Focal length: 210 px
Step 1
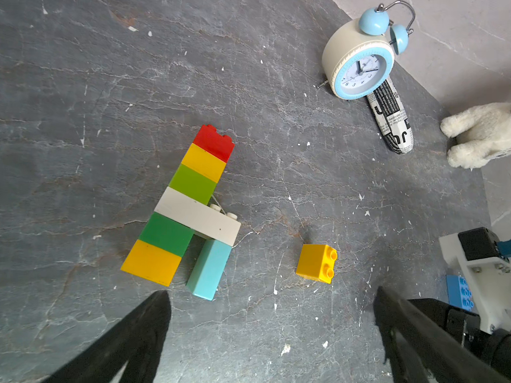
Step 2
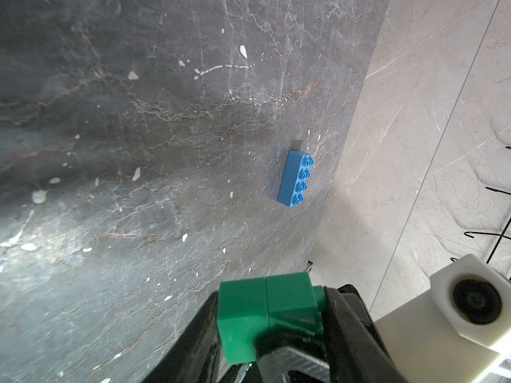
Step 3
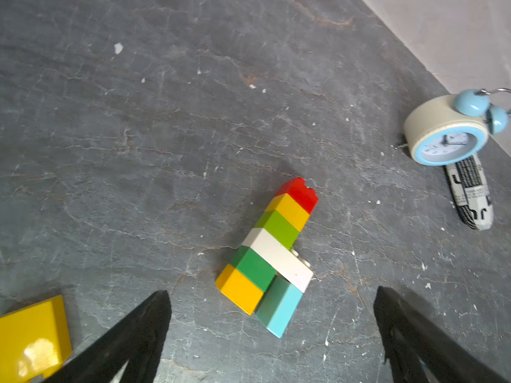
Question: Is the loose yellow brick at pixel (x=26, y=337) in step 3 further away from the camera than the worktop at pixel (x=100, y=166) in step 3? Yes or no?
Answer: no

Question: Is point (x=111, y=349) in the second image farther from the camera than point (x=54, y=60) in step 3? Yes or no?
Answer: no

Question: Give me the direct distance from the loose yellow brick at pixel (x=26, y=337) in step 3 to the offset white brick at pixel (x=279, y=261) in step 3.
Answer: 0.170 meters

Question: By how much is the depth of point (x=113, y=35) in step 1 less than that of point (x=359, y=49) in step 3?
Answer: 0.118 meters

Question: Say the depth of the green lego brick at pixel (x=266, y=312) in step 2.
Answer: 0.075 meters

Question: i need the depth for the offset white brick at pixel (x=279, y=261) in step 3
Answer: 0.190 meters

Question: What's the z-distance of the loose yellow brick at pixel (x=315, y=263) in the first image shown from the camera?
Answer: 0.212 meters

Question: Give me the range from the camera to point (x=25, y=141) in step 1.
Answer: 0.161 meters

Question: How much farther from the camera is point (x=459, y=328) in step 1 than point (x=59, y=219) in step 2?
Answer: 0.080 meters

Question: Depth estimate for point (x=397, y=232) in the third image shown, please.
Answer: 0.283 meters

